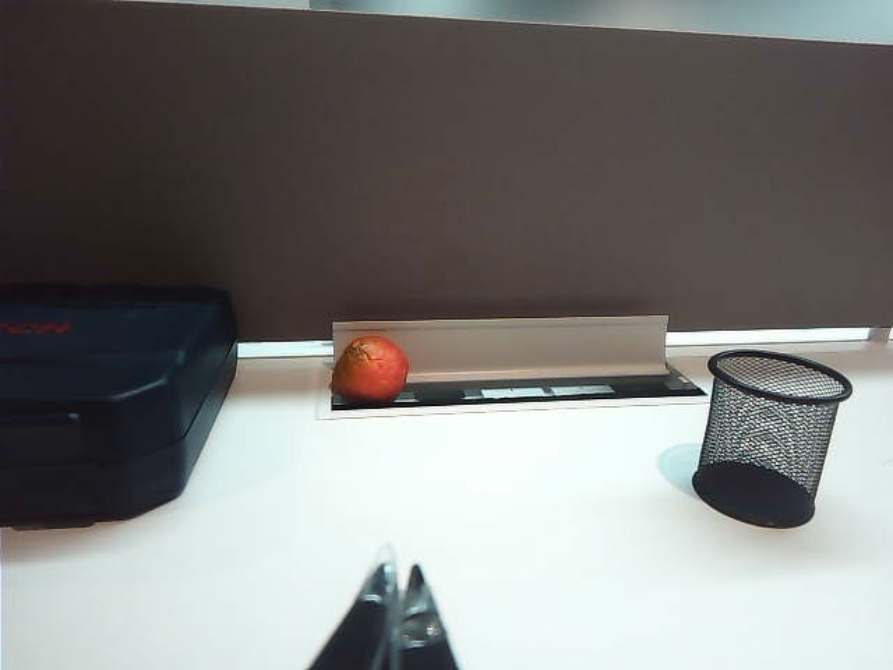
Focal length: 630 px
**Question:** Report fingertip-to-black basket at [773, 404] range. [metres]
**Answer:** 0.380 meters

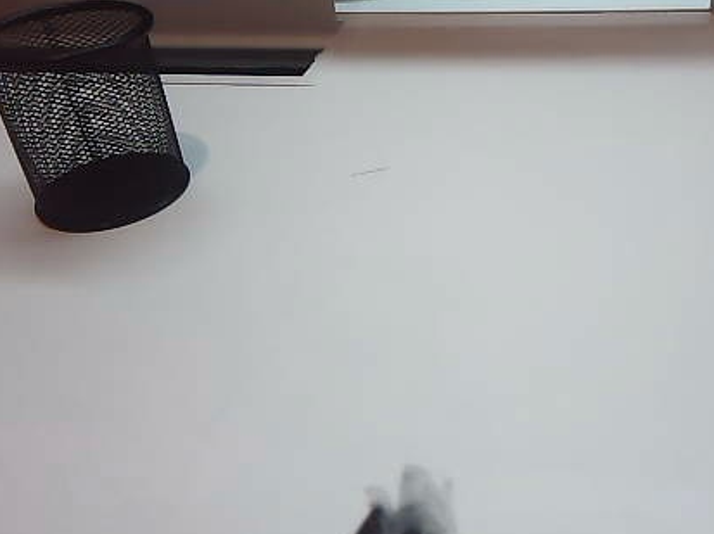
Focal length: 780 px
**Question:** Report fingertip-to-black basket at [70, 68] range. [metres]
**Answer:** 0.359 meters

